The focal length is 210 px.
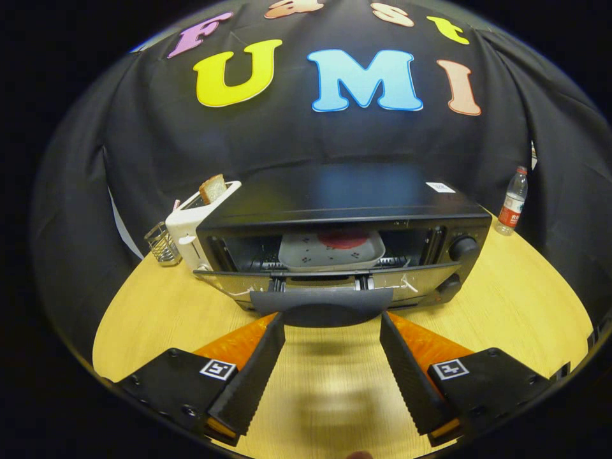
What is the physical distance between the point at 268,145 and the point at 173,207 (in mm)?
464

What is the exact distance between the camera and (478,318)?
20.5cm

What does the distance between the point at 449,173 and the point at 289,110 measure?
62.0 centimetres

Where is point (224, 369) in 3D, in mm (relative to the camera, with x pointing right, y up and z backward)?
(-39, -68, -66)

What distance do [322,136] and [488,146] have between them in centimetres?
65.8

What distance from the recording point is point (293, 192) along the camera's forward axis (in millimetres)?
244

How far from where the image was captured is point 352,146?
610 mm

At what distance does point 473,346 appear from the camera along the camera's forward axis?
0.553 feet

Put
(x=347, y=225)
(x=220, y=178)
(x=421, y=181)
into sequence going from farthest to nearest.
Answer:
(x=220, y=178) → (x=421, y=181) → (x=347, y=225)

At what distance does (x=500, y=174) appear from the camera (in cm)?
54.5

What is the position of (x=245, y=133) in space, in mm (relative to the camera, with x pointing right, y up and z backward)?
(-207, 357, -598)

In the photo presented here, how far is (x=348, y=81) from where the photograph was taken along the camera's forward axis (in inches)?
19.61

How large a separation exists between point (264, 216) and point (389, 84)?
2.232ft

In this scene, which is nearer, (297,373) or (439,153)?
(297,373)

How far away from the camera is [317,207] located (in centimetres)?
19.7

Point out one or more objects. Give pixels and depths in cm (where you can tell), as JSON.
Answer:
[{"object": "white toaster", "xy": [194, 219], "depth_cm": 30.1}, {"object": "bottle", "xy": [512, 203], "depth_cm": 31.4}, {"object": "toaster oven", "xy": [344, 245]}, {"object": "wooden table", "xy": [516, 300]}, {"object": "dark door handle", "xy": [322, 307]}]

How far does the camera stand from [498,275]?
0.859 ft

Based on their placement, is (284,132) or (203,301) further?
(284,132)
